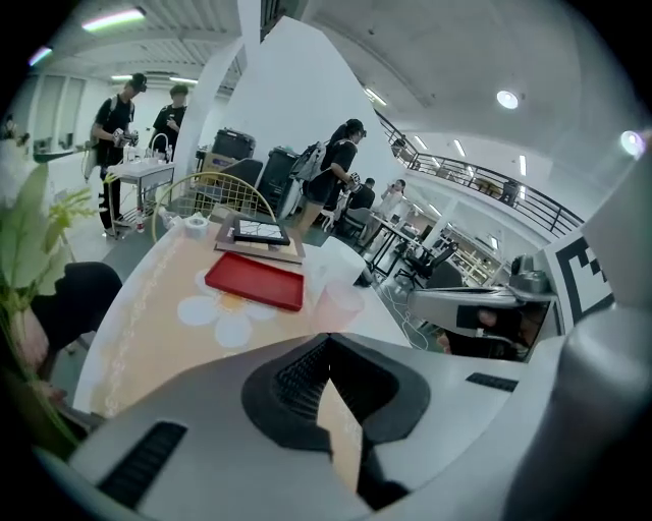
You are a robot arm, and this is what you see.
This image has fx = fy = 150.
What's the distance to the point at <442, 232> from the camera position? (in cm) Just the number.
387.8
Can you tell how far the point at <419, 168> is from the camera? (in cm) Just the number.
440.2
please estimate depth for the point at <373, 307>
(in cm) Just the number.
42.0
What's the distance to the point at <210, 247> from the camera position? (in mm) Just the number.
323
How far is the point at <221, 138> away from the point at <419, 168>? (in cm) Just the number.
565.6
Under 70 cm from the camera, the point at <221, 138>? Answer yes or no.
no
